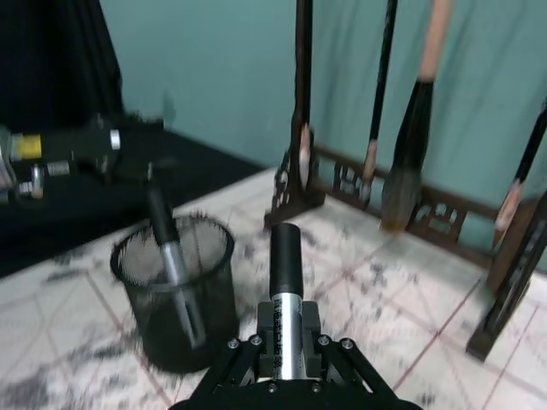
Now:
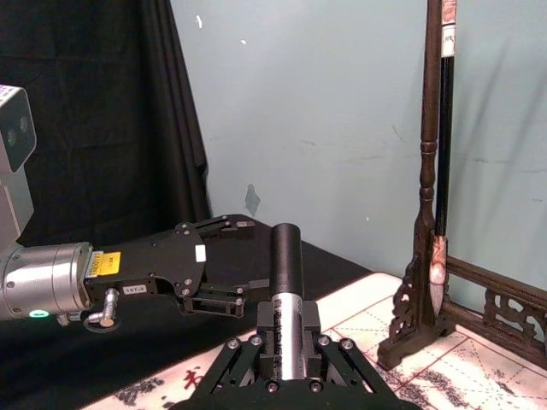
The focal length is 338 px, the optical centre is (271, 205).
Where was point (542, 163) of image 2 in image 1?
hidden
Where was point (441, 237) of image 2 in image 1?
[306, 125]
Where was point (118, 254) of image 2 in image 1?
[38, 137]
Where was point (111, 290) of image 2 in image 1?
[36, 165]
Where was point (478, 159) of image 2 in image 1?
[347, 68]
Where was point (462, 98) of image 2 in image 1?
[338, 15]
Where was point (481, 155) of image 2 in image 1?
[349, 65]
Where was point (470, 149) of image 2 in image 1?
[342, 61]
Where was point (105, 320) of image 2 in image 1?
[35, 192]
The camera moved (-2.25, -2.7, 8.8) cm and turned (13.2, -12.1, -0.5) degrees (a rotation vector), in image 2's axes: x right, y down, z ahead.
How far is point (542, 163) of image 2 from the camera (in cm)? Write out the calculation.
In image 1: hidden, so can't triangulate
Depth by eye ~ 30.5 cm
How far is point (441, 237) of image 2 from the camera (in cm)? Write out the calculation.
In image 1: (306, 125)
Lens distortion: small
With the camera's turn undone = (306, 125) rotated by (-13.2, 12.1, 0.5) degrees = (380, 203)
Parallax in x = 380 - 441 = -61 px
Pixels from centre = 380 - 271 = 109 px
Depth = (focal length * move right - pixels from centre * move ahead) / parallax = (338 * (-2.25) - 109 * 8.8) / (-61) = (-760.5 - 959.2) / (-61) = -1719.7 / (-61) = 28.2 cm
